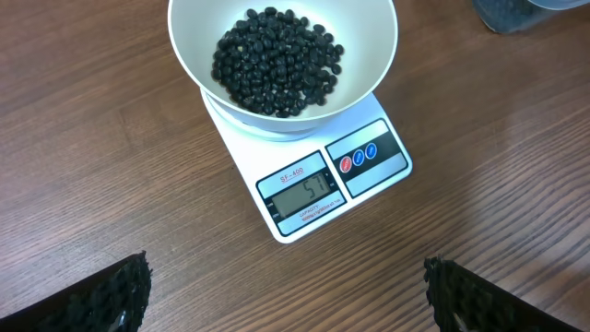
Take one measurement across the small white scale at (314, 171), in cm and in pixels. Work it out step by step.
Actual span ≈ 14.9 cm
Edges: (240, 170), (375, 98)
Apparent span = √((375 - 240)² + (170 - 98)²) = 153 px
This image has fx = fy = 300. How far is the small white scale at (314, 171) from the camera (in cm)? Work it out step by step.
Depth = focal length · actual span / apparent span = 300 · 14.9 / 153 = 29.2 cm
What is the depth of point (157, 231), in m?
0.269
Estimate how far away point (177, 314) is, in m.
0.254
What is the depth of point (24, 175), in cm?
27.0
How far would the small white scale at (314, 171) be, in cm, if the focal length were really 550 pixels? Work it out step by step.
Depth = focal length · actual span / apparent span = 550 · 14.9 / 153 = 53.6 cm
